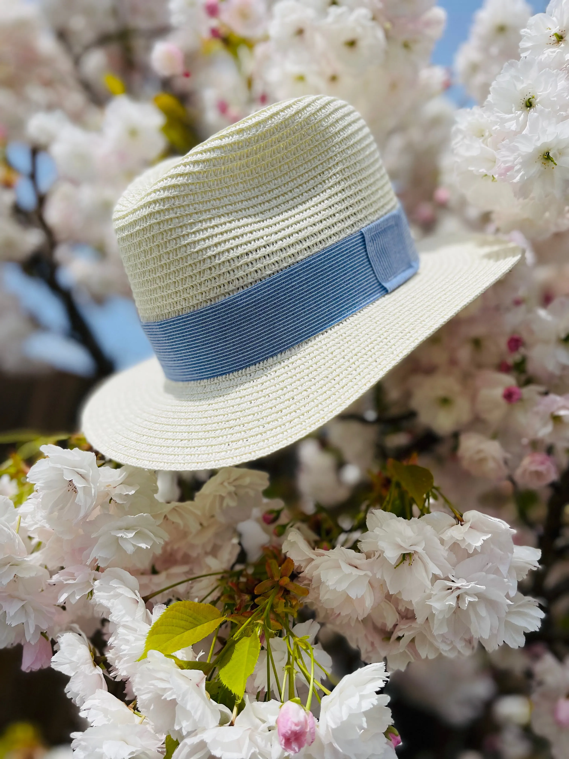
1. how wide would u say the blue striped ribbon is
Report lengths in mm. Leave out the unit.
48
2. Give me the range from the camera to the green stem at x=180, y=584. Report lengths in mm. Leave out the unit.
470
3. what's the real distance the blue striped ribbon at x=286, y=304 to the hat crown at x=248, y=205
Report lengths in mm. Leave out the unit.
70
4. For my lab report, what is the width of the straw fedora hat (mm)? Leave out the unit.
262
5. Camera-to-cherry blossom cluster at x=422, y=587 range (mm)? Leave out the unit.
395
6. Compute the norm of the vector from the green stem at x=180, y=584 to the cherry blossom cluster at x=422, y=587. Report lengths in mm. Leave out the unit.
166
